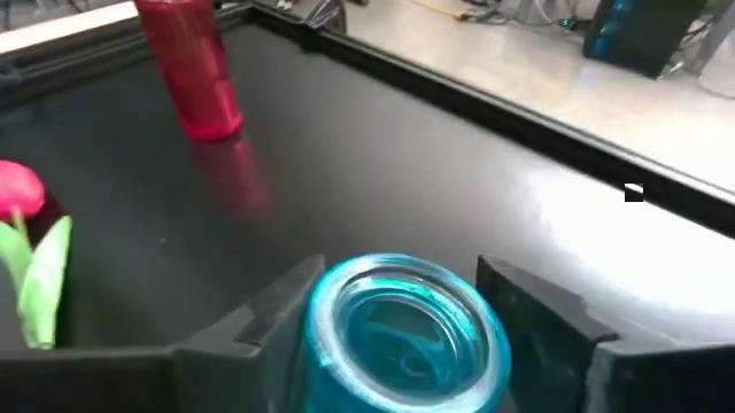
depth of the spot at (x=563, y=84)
224.5 cm or so.
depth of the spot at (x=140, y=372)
3.3 cm or so.
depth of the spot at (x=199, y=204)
28.4 cm or so.
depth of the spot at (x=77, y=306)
22.3 cm or so.
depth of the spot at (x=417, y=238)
26.8 cm or so.
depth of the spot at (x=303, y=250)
25.7 cm or so.
